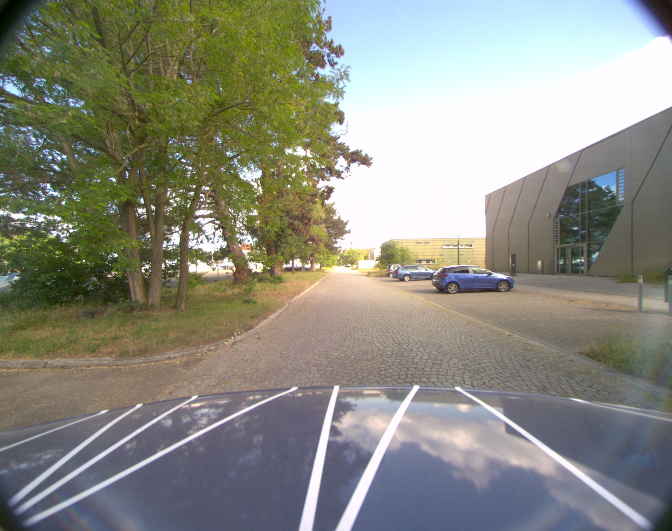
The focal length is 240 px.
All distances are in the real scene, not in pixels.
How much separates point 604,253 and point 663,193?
4.58 meters

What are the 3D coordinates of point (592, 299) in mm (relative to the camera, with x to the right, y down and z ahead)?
(10432, 1264, 9653)

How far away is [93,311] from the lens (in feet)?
22.2

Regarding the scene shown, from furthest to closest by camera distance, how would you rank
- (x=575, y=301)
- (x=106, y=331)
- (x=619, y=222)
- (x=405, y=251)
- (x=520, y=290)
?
(x=405, y=251), (x=619, y=222), (x=520, y=290), (x=575, y=301), (x=106, y=331)

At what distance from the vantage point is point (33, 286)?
6.51 m

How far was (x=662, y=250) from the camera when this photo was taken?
1391cm

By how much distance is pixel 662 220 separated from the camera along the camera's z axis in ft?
45.3

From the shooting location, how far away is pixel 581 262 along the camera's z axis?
18614mm

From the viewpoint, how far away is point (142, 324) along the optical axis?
6.01m

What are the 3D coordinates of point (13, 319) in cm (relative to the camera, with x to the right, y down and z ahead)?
(-850, 136, 620)

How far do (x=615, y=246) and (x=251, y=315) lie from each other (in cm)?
2372

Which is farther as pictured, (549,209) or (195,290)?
(549,209)

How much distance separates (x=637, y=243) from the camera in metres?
15.0

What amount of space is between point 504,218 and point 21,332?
34836 millimetres

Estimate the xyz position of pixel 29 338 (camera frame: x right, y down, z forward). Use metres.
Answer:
(-6.43, 1.48, 4.93)

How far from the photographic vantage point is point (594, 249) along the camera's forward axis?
17.6m

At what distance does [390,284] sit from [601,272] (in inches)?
589

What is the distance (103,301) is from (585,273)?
94.1ft

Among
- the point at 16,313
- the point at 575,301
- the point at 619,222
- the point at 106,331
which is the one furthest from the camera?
the point at 619,222

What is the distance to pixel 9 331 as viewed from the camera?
15.8ft

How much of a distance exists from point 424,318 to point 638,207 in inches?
744

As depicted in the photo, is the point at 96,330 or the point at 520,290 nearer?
the point at 96,330

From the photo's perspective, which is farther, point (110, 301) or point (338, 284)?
point (338, 284)
